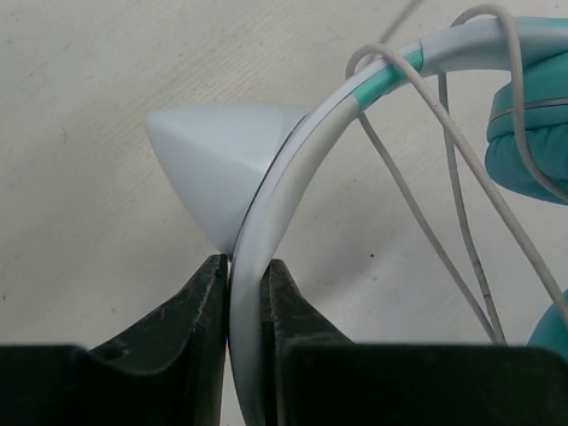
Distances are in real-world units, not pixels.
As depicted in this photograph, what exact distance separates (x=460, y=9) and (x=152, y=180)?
257 millimetres

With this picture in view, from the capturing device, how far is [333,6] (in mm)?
333

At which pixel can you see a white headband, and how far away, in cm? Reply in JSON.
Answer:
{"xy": [298, 151], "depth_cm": 12.8}

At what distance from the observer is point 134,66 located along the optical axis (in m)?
0.304

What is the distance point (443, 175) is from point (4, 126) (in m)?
0.302

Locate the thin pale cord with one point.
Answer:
(464, 221)

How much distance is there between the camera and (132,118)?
304mm

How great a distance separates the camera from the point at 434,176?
354 millimetres

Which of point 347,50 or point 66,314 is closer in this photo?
point 66,314

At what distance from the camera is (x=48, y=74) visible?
0.292 m

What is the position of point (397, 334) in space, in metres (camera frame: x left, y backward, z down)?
(-0.083, -0.352, 0.090)

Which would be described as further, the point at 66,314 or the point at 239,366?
the point at 66,314

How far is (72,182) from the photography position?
298 mm

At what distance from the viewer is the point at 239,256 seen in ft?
0.418

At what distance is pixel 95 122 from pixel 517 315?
341mm

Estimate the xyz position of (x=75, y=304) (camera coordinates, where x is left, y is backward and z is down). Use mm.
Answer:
(135, -300, 59)

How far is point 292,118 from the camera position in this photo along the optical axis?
5.32 inches

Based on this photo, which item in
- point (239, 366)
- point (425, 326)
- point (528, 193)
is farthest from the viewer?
point (425, 326)

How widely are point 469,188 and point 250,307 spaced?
0.924 feet
